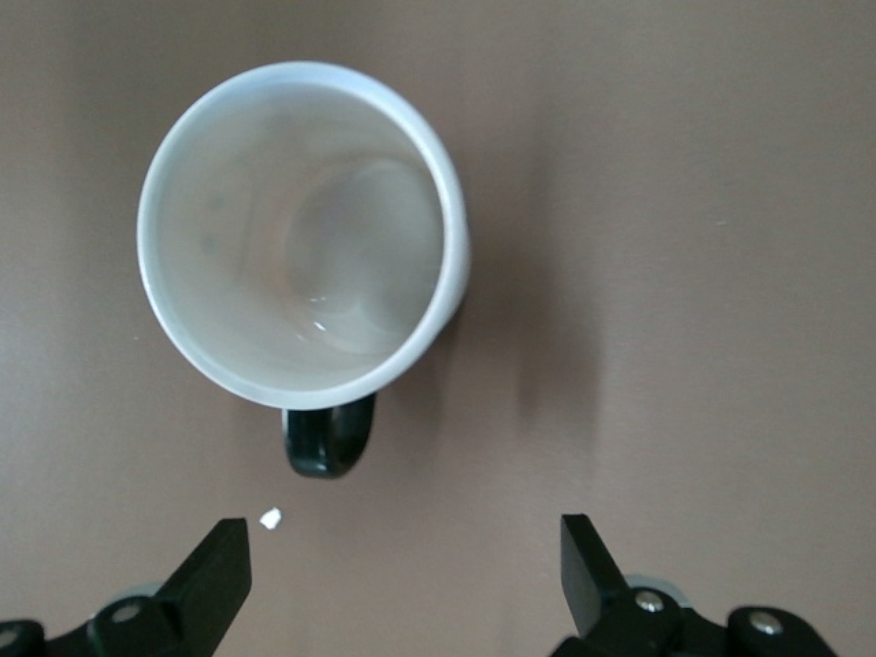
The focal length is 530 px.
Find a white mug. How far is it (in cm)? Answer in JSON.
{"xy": [303, 232], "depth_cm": 23.3}
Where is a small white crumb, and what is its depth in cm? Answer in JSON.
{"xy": [271, 519], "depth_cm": 24.3}
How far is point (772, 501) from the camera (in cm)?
21.5
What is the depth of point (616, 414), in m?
0.22
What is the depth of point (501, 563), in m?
0.23
